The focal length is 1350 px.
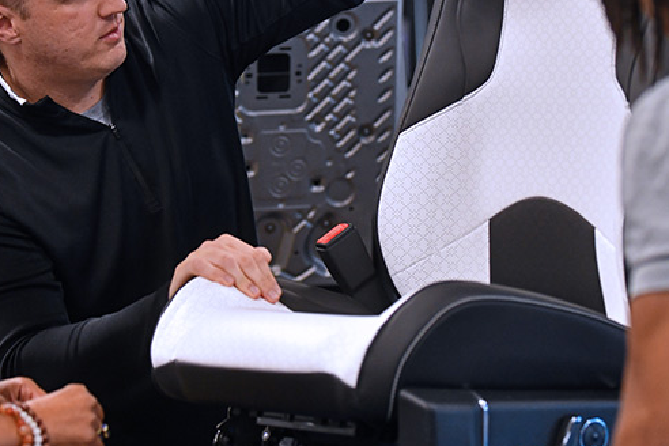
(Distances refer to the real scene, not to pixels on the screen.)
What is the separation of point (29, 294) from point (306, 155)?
2.52ft

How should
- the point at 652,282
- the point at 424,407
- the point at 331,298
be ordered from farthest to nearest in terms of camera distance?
the point at 331,298, the point at 424,407, the point at 652,282

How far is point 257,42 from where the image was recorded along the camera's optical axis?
1.88 meters

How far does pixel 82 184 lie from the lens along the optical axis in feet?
5.44

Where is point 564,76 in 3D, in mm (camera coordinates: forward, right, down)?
(1706, 293, -186)

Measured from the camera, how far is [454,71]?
173 centimetres

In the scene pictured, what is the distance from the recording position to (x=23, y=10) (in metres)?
1.66

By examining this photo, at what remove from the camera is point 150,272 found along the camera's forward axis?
1703 millimetres

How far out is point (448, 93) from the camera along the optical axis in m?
1.73

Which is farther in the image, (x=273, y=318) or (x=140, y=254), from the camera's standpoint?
(x=140, y=254)

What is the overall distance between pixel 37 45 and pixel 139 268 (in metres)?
0.31

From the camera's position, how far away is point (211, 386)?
1.30m

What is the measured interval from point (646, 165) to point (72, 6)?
104cm

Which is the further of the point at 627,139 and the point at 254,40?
the point at 254,40

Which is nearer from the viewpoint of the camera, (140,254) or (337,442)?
(337,442)

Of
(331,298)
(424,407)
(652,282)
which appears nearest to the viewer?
(652,282)

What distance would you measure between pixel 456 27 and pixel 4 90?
586mm

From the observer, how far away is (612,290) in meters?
1.63

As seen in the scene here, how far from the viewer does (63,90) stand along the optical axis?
67.1 inches

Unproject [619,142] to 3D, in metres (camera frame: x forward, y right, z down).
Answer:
(1.66, 0.35, -0.10)

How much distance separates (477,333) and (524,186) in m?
0.53

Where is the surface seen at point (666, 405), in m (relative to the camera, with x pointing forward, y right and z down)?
(0.76, 0.19, 0.10)

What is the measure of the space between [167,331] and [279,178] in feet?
3.14
